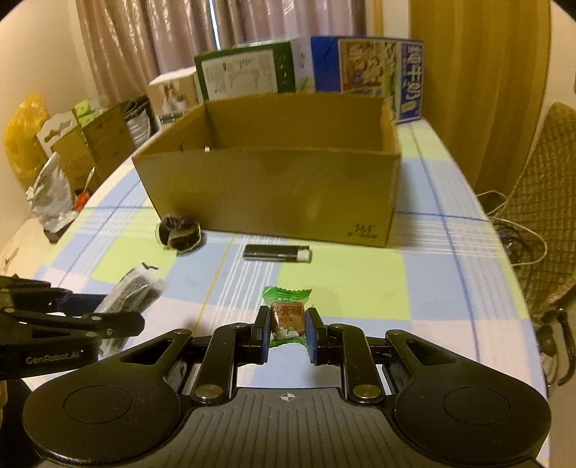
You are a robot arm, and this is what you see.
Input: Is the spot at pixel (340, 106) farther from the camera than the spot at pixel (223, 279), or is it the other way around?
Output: the spot at pixel (340, 106)
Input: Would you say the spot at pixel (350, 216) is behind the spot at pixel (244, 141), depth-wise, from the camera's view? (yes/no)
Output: no
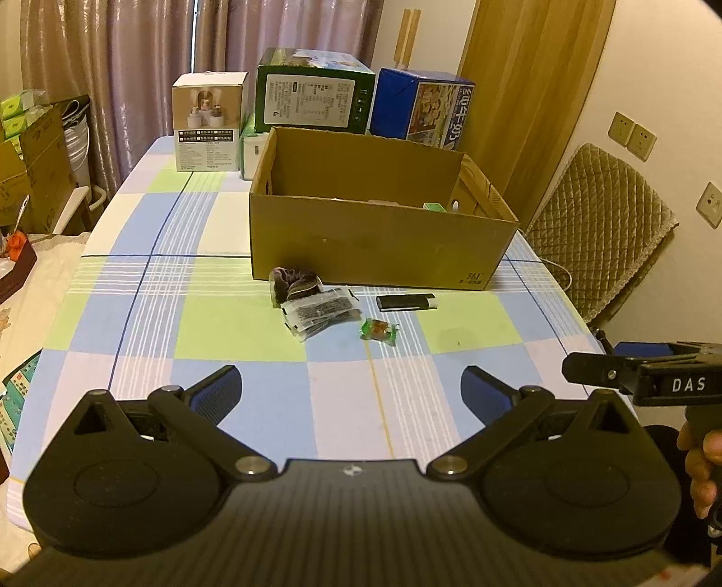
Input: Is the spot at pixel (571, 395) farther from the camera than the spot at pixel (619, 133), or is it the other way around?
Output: the spot at pixel (619, 133)
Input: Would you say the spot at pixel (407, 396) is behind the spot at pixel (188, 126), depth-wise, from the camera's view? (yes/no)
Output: no
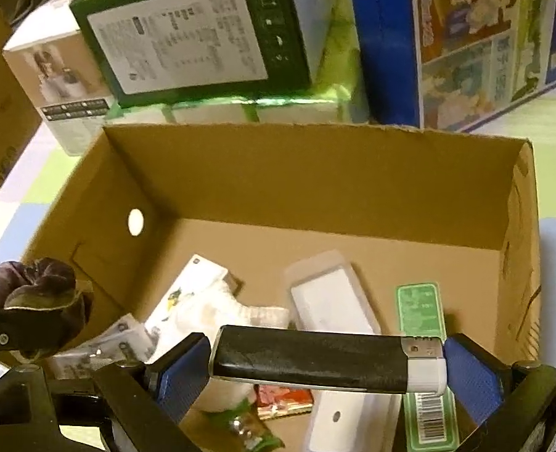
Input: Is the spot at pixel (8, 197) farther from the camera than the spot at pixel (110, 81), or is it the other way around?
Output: the spot at pixel (8, 197)
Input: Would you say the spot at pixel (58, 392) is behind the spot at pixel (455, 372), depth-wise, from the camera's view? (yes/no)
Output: no
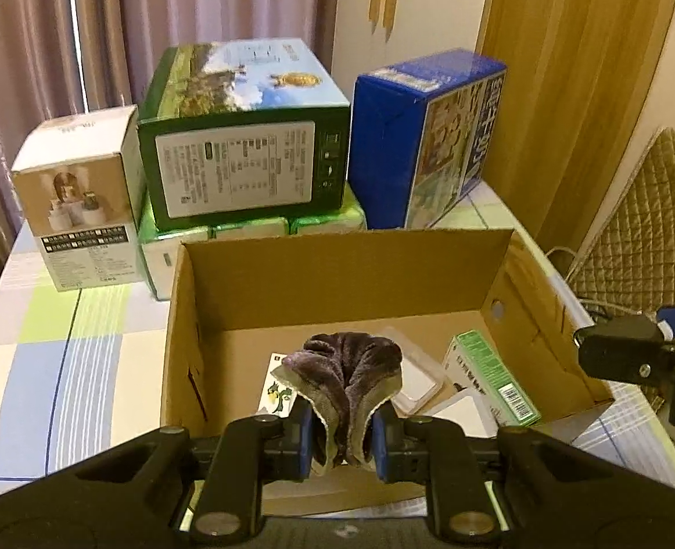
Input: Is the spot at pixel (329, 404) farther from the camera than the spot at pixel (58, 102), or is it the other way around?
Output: the spot at pixel (58, 102)
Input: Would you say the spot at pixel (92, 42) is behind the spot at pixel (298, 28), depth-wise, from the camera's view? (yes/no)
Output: no
